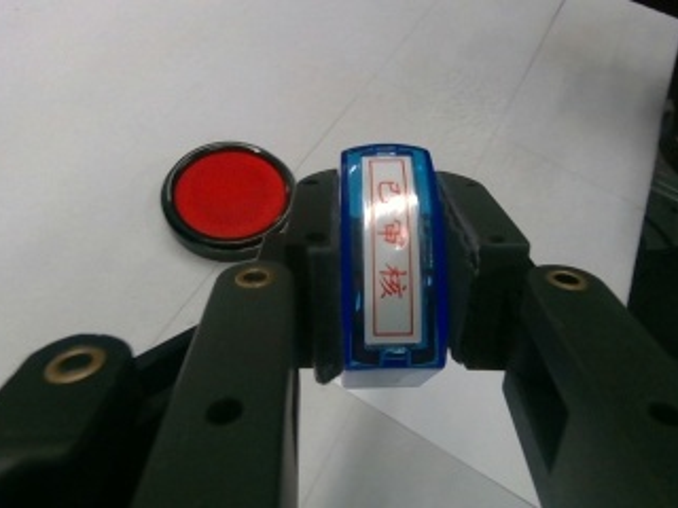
Prompt: Which is nearer to us in this shot, pixel 450,470 or pixel 441,102?
Response: Pixel 450,470 is closer.

Prompt: Relative to the camera, is pixel 577,130 farther off than pixel 475,426?
Response: yes

Prompt: How much distance separates the camera from pixel 429,83? Round it.
Response: 32 cm or so.

Prompt: I want to know how far pixel 429,83 is from pixel 645,189. Round it.
Response: roughly 16 cm

